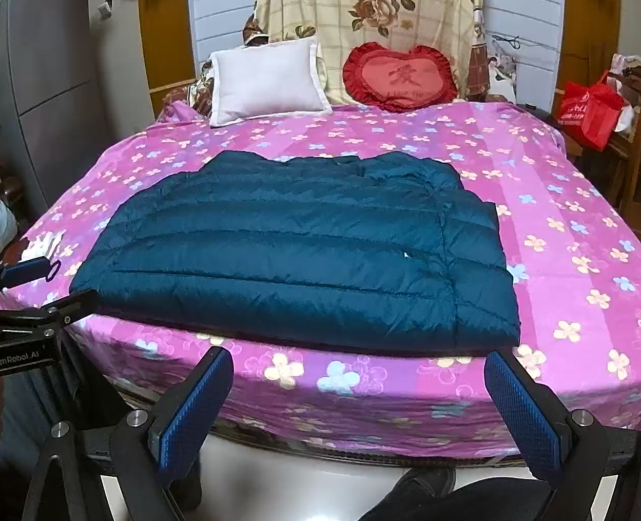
[request] How far is the white pillow @ <267, 80> from where the picture was taken? Report lengths in centimetres.
[reply] 99.1 cm
[request] distance camera the red bag @ <590, 114>
Report lengths in centimetres.
[reply] 80.8 cm
[request] Compare the depth of the point at <455, 314> and the red heart cushion @ <401, 78>; which is closer to the camera?
[reply] the point at <455, 314>
[request] What distance separates the point at <562, 104> from the camera? Report lengths in centimetres.
[reply] 102.8 cm
[request] I'd like the distance from the camera to the point at <521, 271>. Report lengths in centimetres.
[reply] 35.9 cm
[request] How far away from the viewer does the point at <541, 303> sit? Report lengths in centimetres.
[reply] 31.3 cm
[request] Check whether the distance from the camera to the point at <522, 395> is below 3.5 cm. (Y/N)
[reply] N
